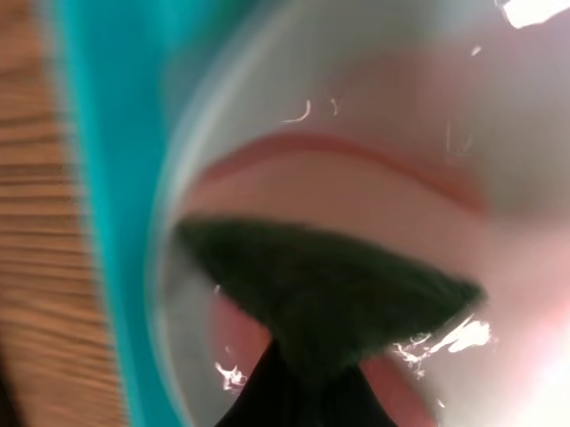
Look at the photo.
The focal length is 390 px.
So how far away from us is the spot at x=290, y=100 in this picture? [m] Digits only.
0.076
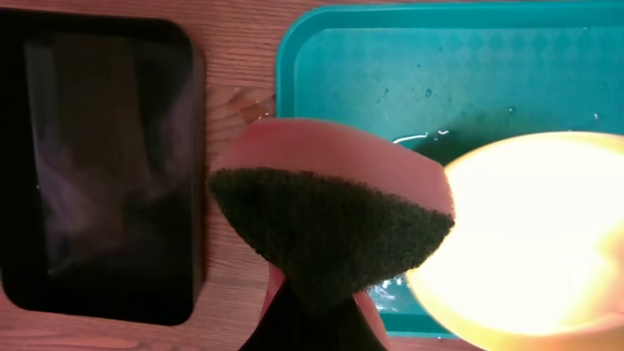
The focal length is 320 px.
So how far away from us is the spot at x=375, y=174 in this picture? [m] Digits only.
0.069
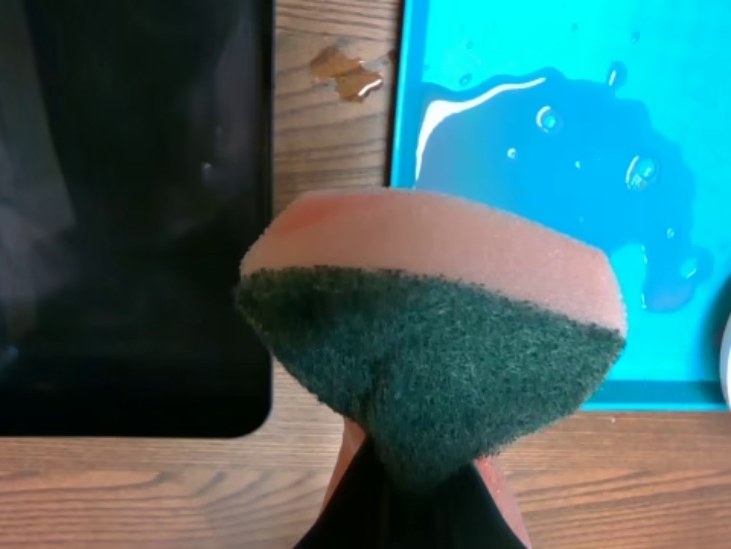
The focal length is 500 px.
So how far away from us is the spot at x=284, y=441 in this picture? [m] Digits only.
0.348
